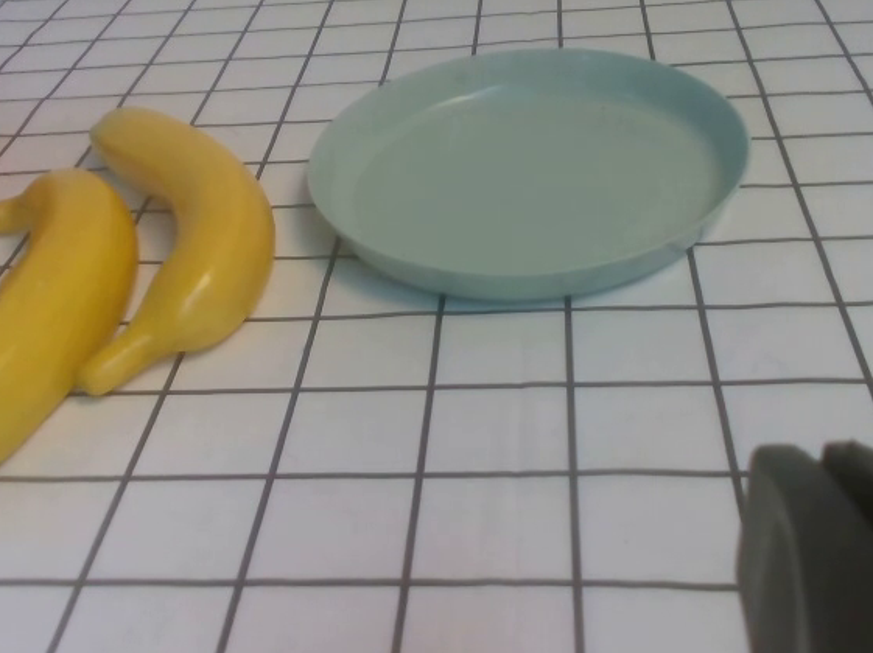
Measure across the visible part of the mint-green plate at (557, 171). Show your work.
True size ≈ 19.9 cm
Opposite edges: (313, 194), (747, 155)
Size in pixels = √((747 − 313)² + (194 − 155)²) = 436 px
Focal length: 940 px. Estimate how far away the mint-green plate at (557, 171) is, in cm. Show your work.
Distance = focal length × true size ÷ size in pixels = 940 × 19.9 ÷ 436 = 42.9 cm
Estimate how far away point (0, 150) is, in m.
0.557
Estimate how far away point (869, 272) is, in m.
0.383
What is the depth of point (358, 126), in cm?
49.2
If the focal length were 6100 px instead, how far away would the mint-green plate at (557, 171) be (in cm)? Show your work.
Distance = focal length × true size ÷ size in pixels = 6100 × 19.9 ÷ 436 = 278.4 cm
